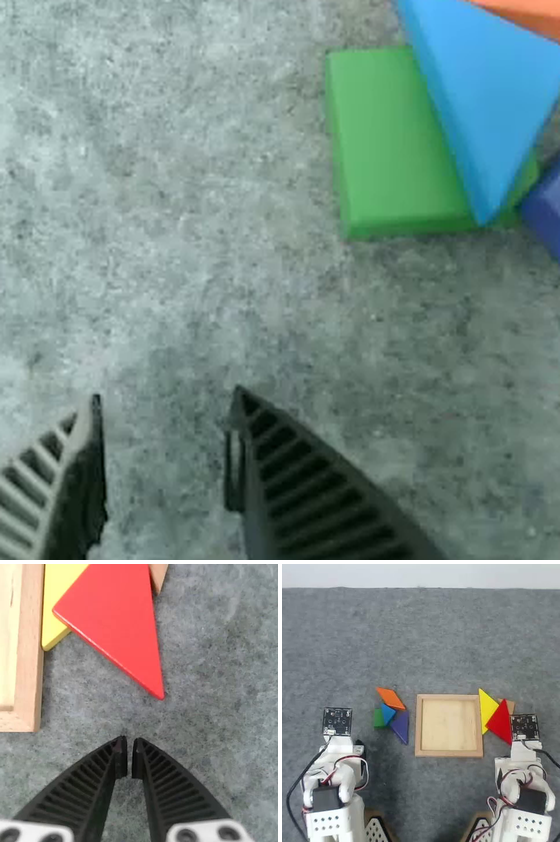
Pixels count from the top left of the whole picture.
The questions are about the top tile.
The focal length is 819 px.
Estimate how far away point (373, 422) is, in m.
0.142
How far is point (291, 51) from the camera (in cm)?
15.9
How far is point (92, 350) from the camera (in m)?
0.148
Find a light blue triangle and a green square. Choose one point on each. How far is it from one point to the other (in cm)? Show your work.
Light blue triangle: pixel (484, 74), depth ≈ 13.7 cm
Green square: pixel (386, 144), depth ≈ 14.3 cm
Gap across the image ≈ 1.8 cm
Depth gap = 14.3 − 13.7 = 0.6 cm
Total distance = √(gap across the image² + depth gap²) = √(1.8² + 0.6²) = 1.9 cm
